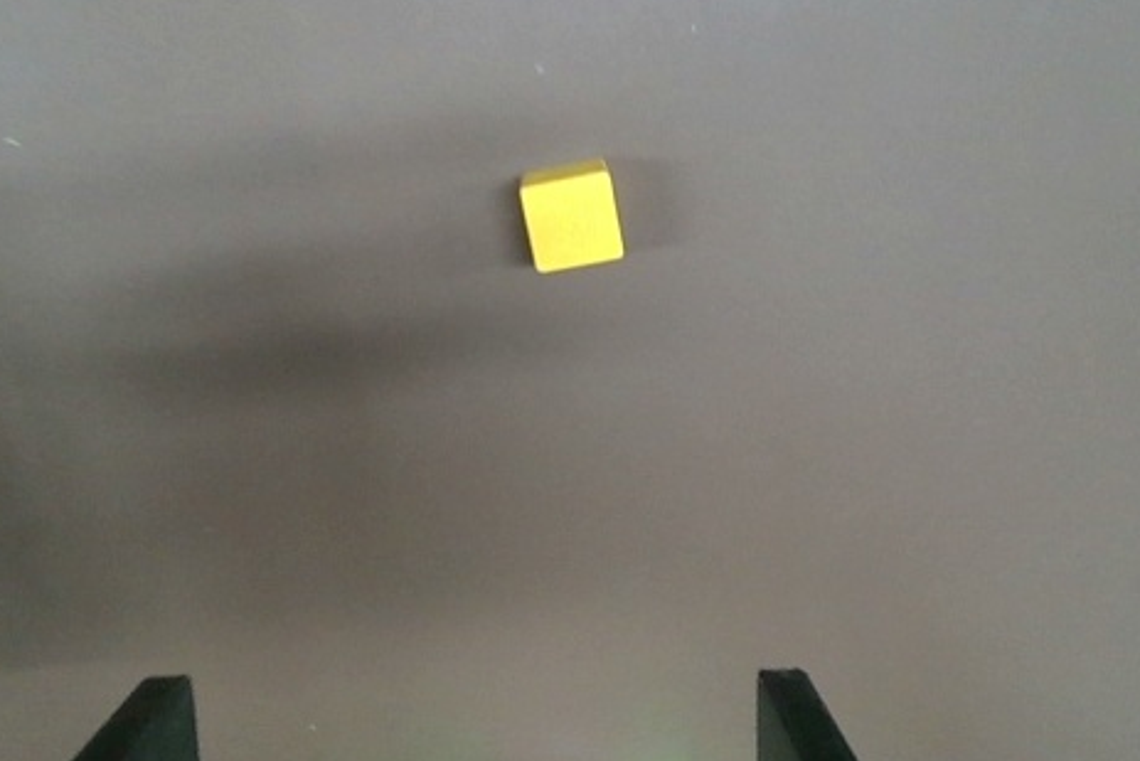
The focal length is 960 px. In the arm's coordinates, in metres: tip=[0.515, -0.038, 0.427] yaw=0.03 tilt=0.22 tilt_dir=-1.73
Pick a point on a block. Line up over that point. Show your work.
Block: pixel (570, 200)
Going straight down, the gripper lands at: (541, 220)
Offset right in the picture ≈ 0.015 m
Offset up in the picture ≈ 0.012 m
Picture right, in the arm's axes = (cos(yaw), sin(yaw)) = (cos(0.03), sin(0.03)) = (1.000, 0.030)
Picture up, in the arm's axes = (-sin(yaw), cos(yaw)) = (-0.030, 1.000)
Move = offset right * picture right + offset up * picture up = 0.015 * (1.000, 0.030) + 0.012 * (-0.030, 1.000) = (0.015, 0.012) m
New position = tip + move = (0.515, -0.038) + (0.015, 0.012) = (0.530, -0.026) m
Length of the move = sqrt(0.015^2 + 0.012^2) = 0.019 m
Already lined up (within 0.02 m)? 0.019 < 0.02, so yes
